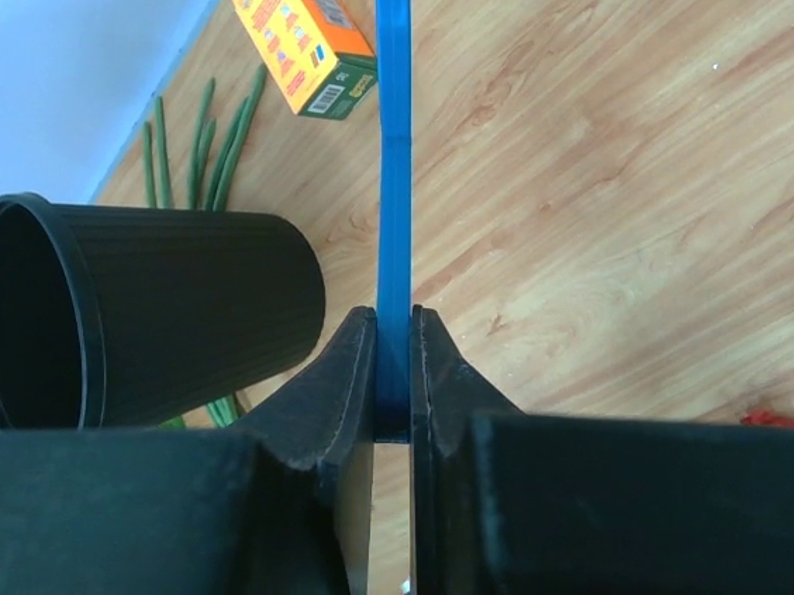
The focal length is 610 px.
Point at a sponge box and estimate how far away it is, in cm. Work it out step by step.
Pixel: (311, 45)
Edge pixels: (261, 56), (341, 3)
Span in pixels = √((341 − 261)² + (56 − 3)²) = 96 px
True span ≈ 9.2 cm
Depth = focal length × true span ÷ span in pixels = 610 × 9.2 ÷ 96 = 58.5 cm
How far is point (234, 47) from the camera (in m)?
0.717
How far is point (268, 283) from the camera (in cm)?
59.1
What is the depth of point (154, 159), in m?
0.839
